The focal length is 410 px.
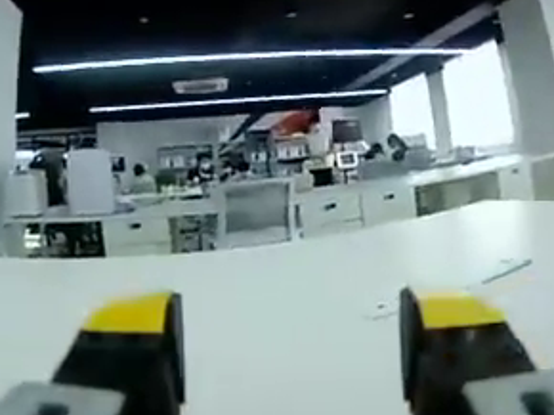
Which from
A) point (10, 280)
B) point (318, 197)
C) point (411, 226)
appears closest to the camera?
point (10, 280)

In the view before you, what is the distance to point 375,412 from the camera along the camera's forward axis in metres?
0.274

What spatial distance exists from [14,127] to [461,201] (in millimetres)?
3761

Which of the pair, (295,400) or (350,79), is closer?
(295,400)

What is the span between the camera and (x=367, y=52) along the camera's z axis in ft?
15.589

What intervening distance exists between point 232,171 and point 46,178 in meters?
2.561

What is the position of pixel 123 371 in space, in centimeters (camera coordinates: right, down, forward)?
(-3.1, 3.5, 7.4)

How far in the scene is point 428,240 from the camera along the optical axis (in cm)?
85.0

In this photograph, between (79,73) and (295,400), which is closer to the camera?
(295,400)

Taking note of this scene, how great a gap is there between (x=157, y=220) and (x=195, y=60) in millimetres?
2911

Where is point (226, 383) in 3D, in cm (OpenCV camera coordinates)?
(-4.6, 16.5, 34.8)

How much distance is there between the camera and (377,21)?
4165 mm

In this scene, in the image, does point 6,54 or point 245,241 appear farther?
point 6,54

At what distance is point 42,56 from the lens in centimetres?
380.2

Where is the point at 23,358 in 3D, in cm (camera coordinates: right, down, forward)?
(-27.6, 18.8, 36.6)

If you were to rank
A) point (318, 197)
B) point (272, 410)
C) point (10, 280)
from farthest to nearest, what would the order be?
1. point (318, 197)
2. point (10, 280)
3. point (272, 410)

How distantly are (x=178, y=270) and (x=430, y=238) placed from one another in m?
0.550

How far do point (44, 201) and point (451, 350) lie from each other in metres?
2.701

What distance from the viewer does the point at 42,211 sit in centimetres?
225.5

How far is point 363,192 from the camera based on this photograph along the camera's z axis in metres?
2.535

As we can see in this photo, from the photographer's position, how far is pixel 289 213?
2.272 m

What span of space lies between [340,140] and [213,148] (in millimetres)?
1543

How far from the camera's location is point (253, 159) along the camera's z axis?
4761mm
